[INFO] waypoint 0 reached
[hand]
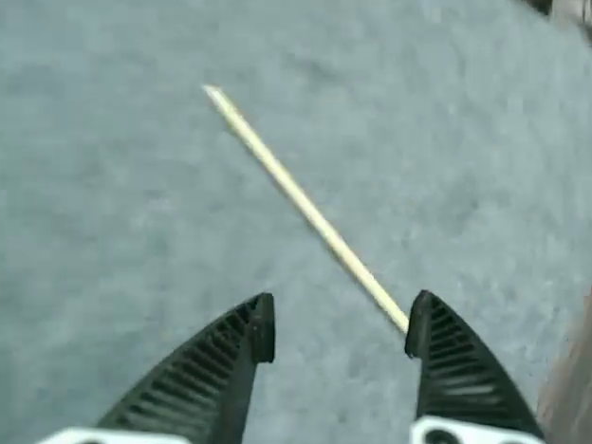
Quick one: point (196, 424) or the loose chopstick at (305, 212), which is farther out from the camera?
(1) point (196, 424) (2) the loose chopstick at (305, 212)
2
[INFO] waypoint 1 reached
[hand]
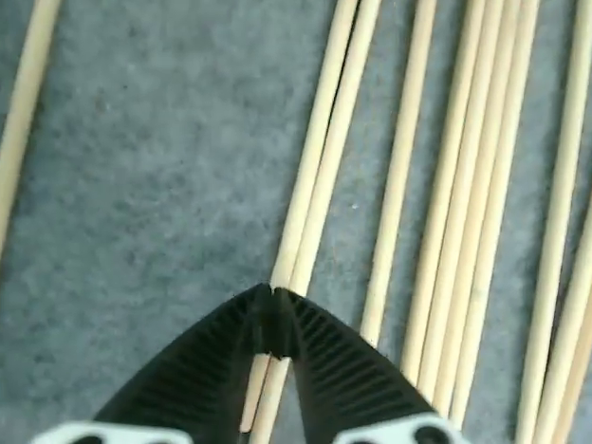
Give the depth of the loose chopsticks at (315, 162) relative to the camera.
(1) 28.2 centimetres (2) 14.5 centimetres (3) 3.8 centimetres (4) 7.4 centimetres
2
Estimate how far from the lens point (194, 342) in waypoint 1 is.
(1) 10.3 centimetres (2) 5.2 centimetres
1
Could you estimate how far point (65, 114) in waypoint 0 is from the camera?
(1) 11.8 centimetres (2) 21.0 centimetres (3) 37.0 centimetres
2
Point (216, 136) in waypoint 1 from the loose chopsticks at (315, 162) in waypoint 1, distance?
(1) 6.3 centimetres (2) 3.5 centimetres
2
